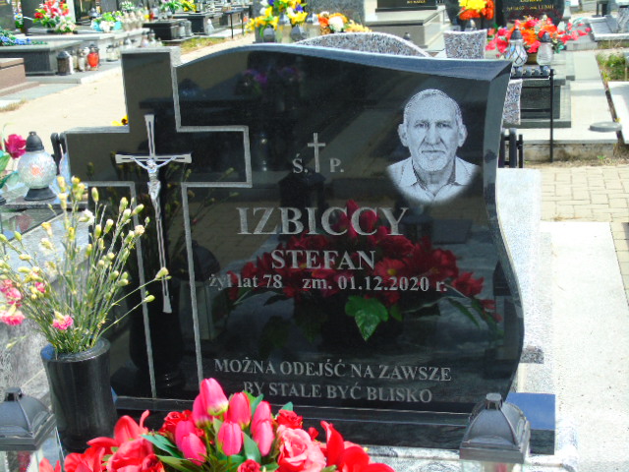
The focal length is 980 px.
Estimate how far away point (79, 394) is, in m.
1.924
